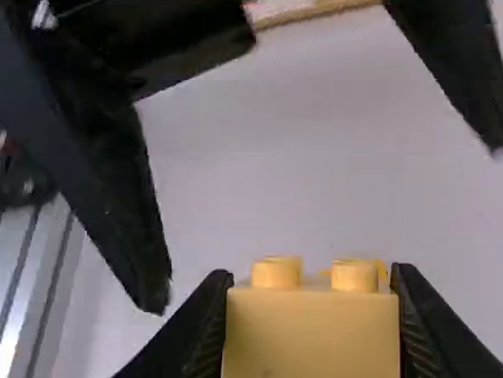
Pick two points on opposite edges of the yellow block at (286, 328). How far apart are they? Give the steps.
True size: about 3.0 cm
Opposite edges: (227, 328), (397, 328)
Apparent size = 397 - 227 = 170 px
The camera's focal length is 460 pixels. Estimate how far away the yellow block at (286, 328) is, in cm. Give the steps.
Depth = focal length * true size / apparent size = 460 * 3.0 / 170 = 8.1 cm
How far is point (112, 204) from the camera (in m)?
0.109
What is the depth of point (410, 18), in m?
0.145
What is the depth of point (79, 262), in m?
0.401
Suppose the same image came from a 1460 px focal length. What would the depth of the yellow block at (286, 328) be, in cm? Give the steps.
Depth = focal length * true size / apparent size = 1460 * 3.0 / 170 = 25.8 cm
